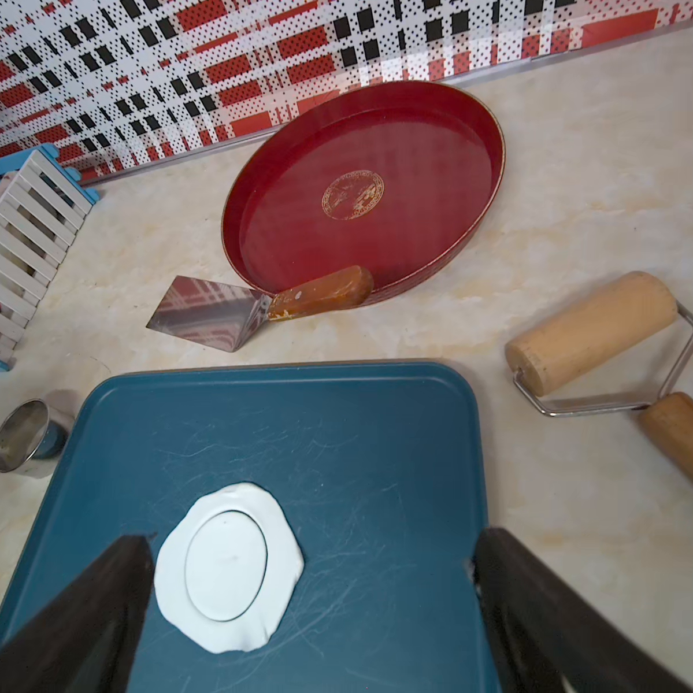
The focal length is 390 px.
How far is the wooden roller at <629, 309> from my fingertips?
Roughly 25.7 cm.
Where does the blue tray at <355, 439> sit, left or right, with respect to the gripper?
Right.
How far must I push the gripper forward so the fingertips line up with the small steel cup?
Roughly 23.9 cm.
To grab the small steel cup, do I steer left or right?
Left.
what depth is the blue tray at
Roughly 29.2 cm.
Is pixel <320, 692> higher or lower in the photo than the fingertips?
Lower.
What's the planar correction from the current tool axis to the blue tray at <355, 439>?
Right: 3.5 cm; down: 10.5 cm.
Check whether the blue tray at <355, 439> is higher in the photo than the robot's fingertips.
Yes.
